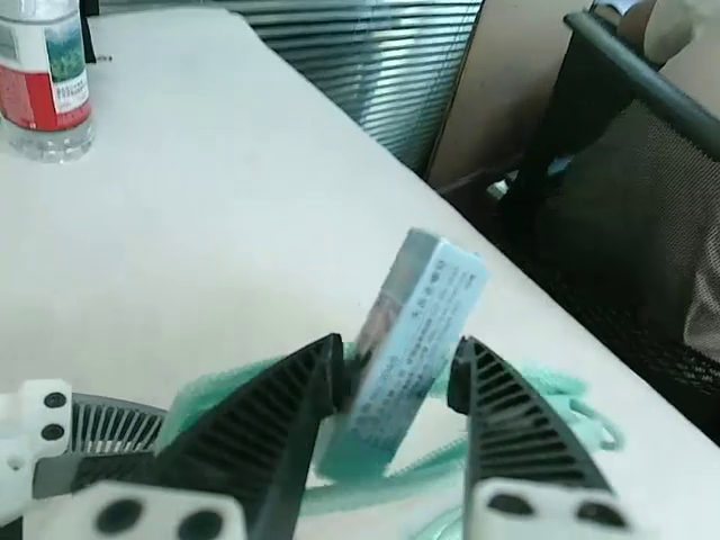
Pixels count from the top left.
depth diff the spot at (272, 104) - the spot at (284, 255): 12.3 cm.
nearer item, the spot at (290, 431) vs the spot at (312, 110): The spot at (290, 431).
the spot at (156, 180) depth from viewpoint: 41.5 cm.
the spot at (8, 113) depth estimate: 36.2 cm.
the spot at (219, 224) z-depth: 40.5 cm.
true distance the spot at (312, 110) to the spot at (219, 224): 19.6 cm.
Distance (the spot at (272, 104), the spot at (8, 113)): 23.5 cm.
